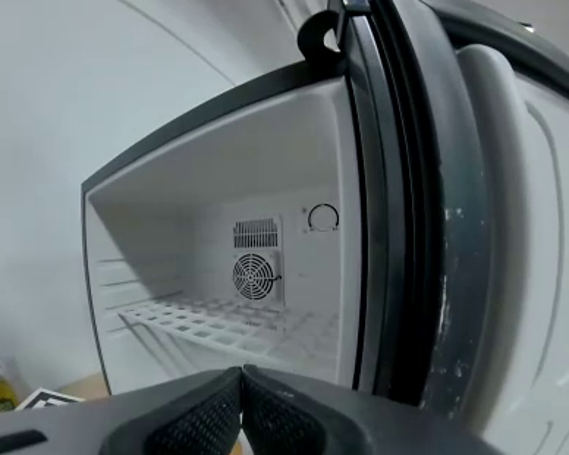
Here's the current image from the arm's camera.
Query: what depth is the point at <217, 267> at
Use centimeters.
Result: 39.3 centimeters
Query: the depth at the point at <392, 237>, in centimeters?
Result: 6.9 centimeters
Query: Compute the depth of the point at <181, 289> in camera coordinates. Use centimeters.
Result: 40.2 centimeters
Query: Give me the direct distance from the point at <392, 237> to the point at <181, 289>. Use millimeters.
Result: 430 millimeters
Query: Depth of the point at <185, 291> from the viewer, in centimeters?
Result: 40.9 centimeters
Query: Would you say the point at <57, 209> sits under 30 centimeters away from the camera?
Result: no
